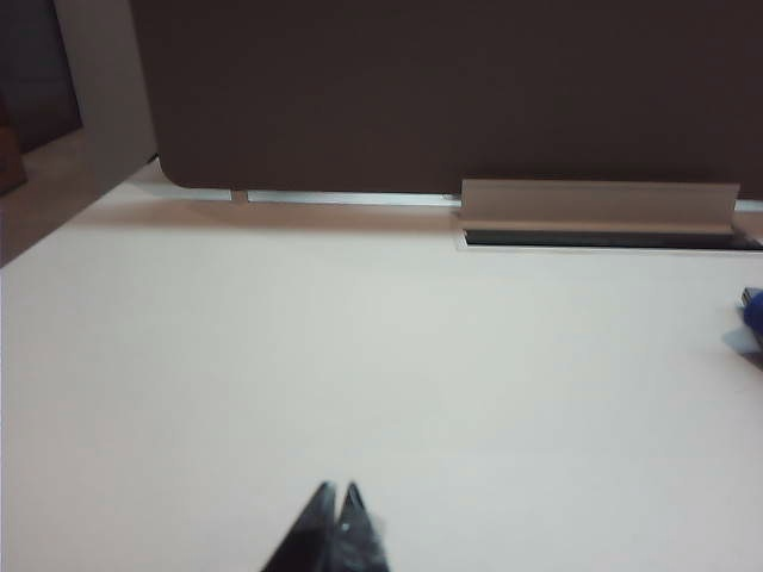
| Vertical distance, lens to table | 10.5 in |
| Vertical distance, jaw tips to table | 7.4 in |
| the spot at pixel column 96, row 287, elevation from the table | 0.0 in |
